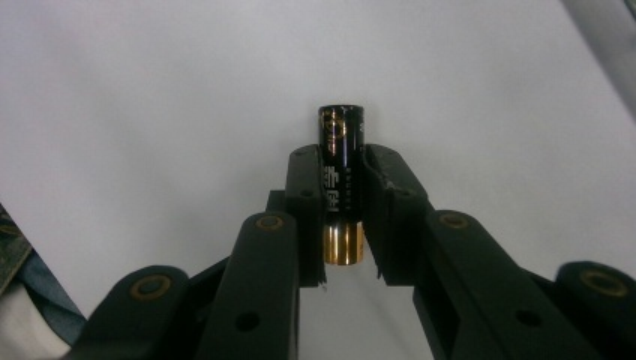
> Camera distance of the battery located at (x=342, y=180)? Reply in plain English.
The battery located at (x=342, y=180) sits 3 inches from the camera.
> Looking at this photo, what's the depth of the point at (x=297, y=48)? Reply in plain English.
The range from the camera to the point at (x=297, y=48) is 4 inches.
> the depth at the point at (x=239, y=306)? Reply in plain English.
The depth of the point at (x=239, y=306) is 2 inches.
